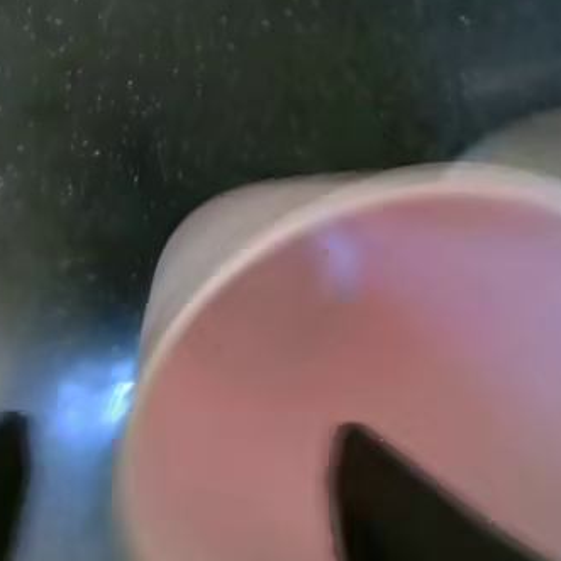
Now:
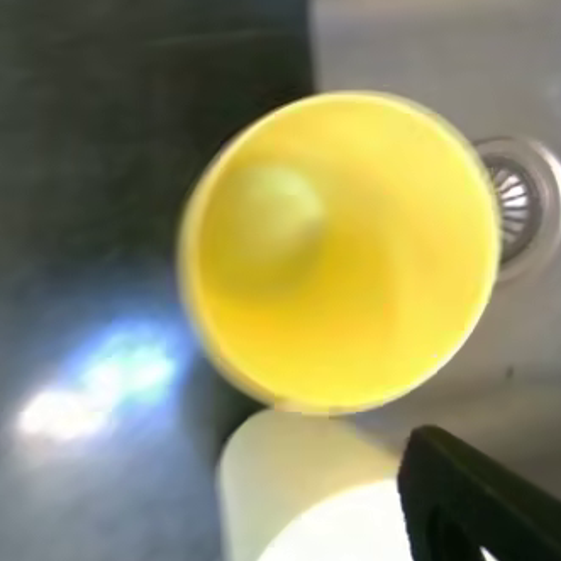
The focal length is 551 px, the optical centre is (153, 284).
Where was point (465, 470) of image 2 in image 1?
on the gripper
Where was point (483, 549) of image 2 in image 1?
on the gripper
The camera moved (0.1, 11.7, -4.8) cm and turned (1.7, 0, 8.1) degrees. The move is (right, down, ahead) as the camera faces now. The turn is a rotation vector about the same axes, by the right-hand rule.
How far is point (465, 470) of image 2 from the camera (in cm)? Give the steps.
In image 1: it moves with the camera, so can't triangulate
Estimated depth ≈ 7.8 cm
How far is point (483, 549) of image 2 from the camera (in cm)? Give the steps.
In image 1: it moves with the camera, so can't triangulate
Estimated depth ≈ 7.4 cm
